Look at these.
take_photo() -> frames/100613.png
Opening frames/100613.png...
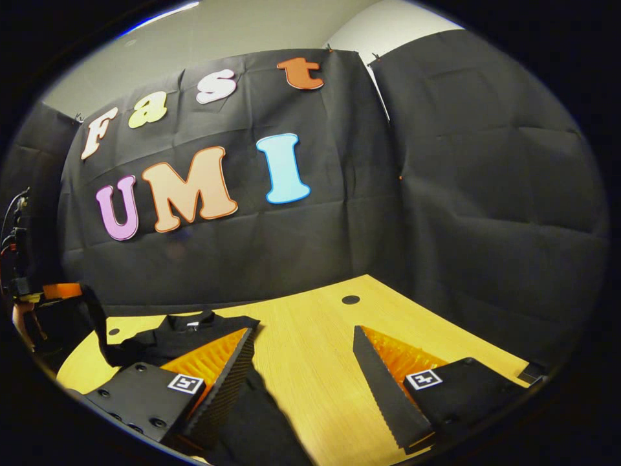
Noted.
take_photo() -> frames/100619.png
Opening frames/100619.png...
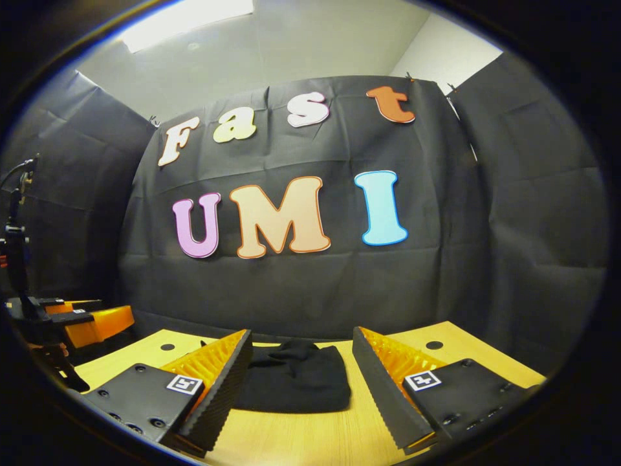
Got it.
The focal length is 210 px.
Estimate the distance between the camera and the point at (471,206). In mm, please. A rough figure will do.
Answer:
About 645 mm.
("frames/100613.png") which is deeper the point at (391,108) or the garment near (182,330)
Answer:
The point at (391,108).
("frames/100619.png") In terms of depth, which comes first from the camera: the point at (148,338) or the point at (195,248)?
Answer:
The point at (148,338).
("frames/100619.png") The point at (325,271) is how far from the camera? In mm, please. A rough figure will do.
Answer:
About 712 mm.
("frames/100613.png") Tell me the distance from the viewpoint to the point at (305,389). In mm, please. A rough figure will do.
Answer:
About 254 mm.
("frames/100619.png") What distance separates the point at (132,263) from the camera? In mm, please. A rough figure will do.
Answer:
About 826 mm.
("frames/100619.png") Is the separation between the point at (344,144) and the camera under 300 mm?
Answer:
No.
